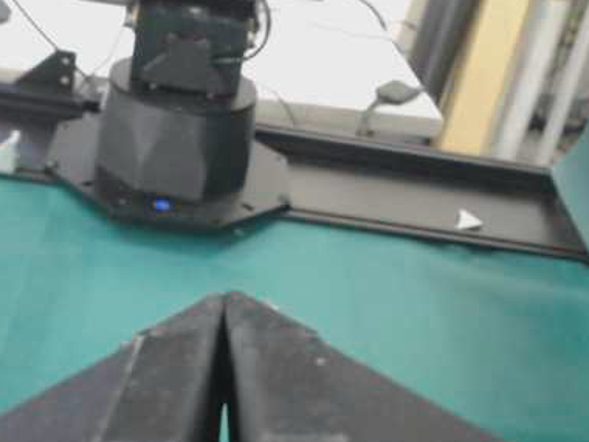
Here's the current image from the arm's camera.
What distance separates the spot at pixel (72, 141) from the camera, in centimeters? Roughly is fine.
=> approx. 76 cm
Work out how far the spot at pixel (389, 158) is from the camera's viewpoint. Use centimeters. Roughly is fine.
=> approx. 87 cm
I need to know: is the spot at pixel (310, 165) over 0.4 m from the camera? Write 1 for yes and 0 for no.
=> 1
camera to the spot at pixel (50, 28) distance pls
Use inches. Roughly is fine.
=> approx. 42 in
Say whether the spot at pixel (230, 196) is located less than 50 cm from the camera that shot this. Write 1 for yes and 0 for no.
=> 0
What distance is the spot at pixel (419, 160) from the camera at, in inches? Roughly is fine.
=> approx. 34 in
